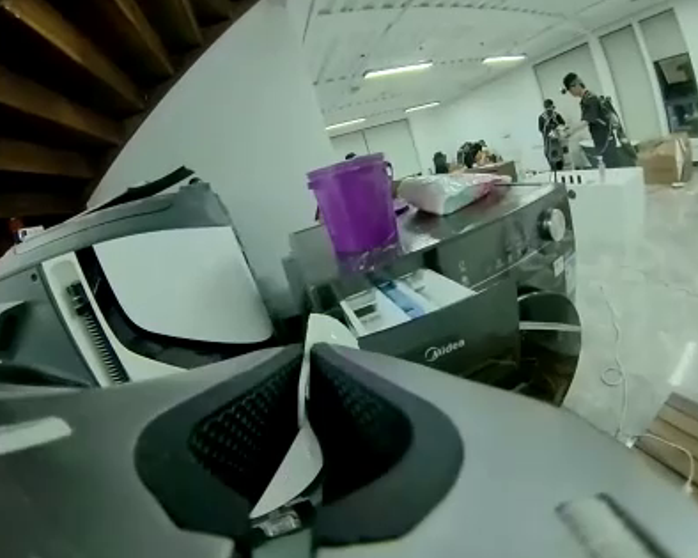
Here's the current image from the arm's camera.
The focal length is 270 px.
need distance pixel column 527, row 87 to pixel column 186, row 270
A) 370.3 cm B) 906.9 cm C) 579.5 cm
C

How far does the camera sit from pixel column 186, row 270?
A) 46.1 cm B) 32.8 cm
A

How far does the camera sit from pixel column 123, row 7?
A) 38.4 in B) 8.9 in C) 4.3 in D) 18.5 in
D

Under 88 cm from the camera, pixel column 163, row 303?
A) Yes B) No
A

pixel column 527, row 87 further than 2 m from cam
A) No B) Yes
B

